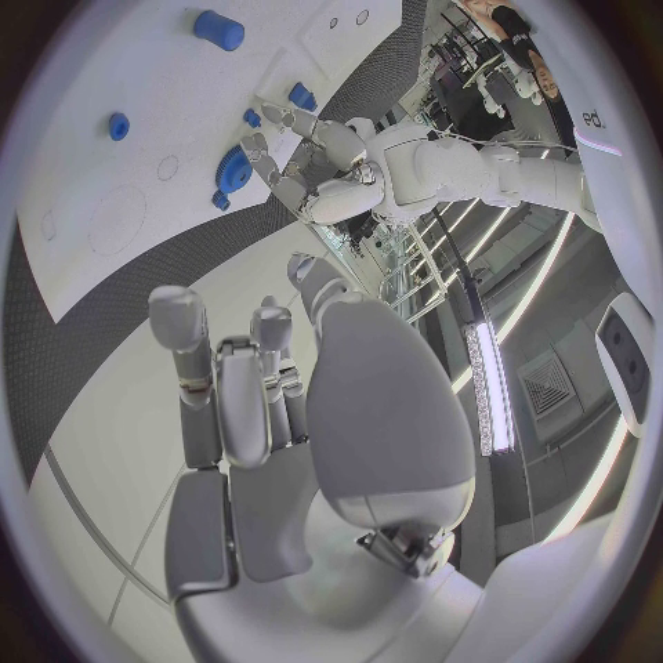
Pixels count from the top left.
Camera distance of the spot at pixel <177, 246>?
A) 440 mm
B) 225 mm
B
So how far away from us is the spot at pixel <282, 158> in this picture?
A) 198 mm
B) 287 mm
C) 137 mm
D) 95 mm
B
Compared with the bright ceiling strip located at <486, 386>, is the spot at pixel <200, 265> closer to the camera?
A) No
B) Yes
B
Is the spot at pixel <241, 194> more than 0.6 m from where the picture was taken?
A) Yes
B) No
B
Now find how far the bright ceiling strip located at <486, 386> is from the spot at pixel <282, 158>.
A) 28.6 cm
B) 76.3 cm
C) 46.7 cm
B
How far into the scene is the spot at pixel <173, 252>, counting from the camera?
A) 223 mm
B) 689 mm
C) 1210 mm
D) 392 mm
A
